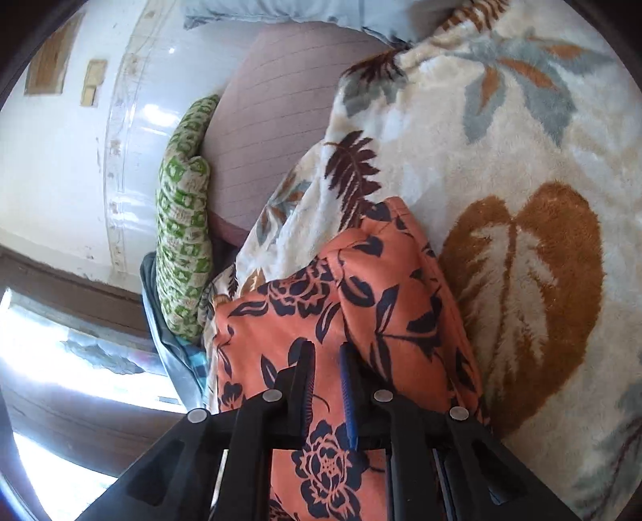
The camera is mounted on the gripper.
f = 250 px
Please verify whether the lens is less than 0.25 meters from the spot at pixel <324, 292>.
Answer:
yes
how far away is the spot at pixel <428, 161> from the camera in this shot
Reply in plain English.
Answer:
The camera's distance to the spot at pixel <428, 161> comes out to 0.153 meters.
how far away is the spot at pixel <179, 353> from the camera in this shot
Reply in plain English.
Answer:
By my estimate, the spot at pixel <179, 353> is 0.589 meters from the camera.
